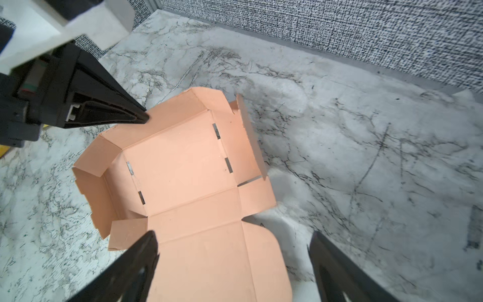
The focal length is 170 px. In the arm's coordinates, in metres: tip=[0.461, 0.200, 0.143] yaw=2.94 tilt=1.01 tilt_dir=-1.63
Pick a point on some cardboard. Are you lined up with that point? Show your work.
Cardboard: pixel (171, 175)
Going straight down, the gripper lands at: (258, 248)
Gap right in the image ~ -0.111 m
Gap up in the image ~ 0.079 m
Image right, in the arm's axes = (cos(yaw), sin(yaw)) = (cos(2.94), sin(2.94)) = (-0.980, 0.200)
Image up, in the arm's axes = (-sin(yaw), cos(yaw)) = (-0.200, -0.980)
Move = gap right * image right + gap up * image up = -0.111 * (-0.980, 0.200) + 0.079 * (-0.200, -0.980) = (0.093, -0.100) m
New position = tip + move = (0.461, 0.200) + (0.093, -0.100) = (0.554, 0.100) m
Length of the move = sqrt(0.093**2 + (-0.100)**2) = 0.137 m
Lined up (within 0.02 m)? 0.137 >= 0.02, so no
